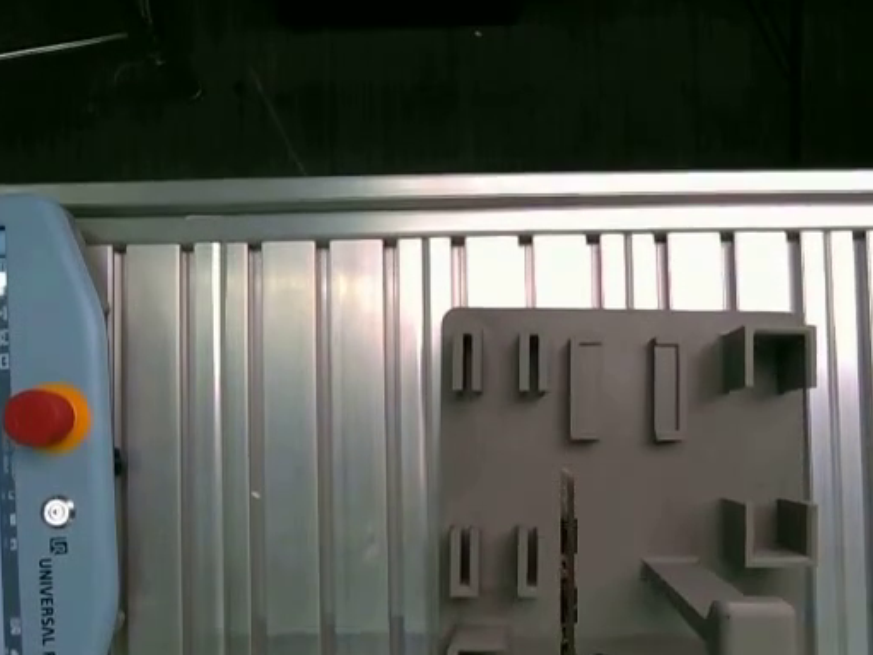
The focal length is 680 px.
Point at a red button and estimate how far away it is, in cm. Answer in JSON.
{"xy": [40, 418], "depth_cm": 33.7}
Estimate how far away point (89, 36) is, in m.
1.18
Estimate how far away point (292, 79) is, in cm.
120.0
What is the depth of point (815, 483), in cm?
39.3
